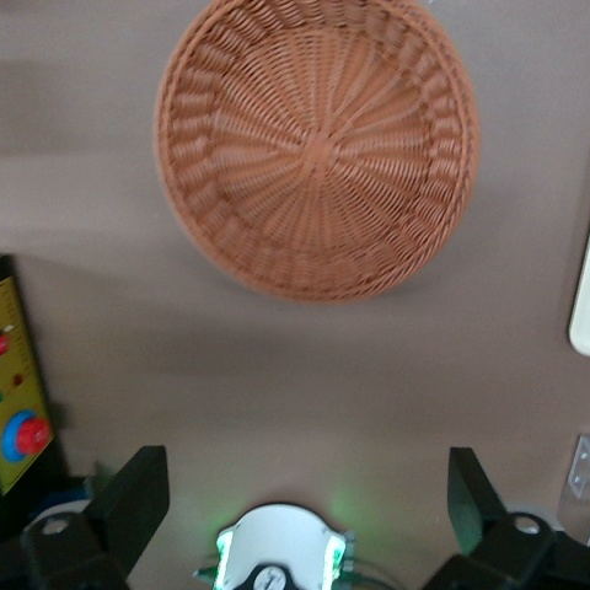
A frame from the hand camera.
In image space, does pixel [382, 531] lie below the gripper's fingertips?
Yes.

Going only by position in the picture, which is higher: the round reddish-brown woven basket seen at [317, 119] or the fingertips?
The round reddish-brown woven basket seen at [317, 119] is higher in the picture.

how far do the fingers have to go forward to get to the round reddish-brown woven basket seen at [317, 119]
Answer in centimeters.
The approach-axis offset between the TCP and the round reddish-brown woven basket seen at [317, 119] is 32.9 centimeters.

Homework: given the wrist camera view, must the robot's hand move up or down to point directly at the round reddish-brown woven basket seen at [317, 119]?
To aim directly at the round reddish-brown woven basket seen at [317, 119], the end effector must shift, in its own camera frame, up.

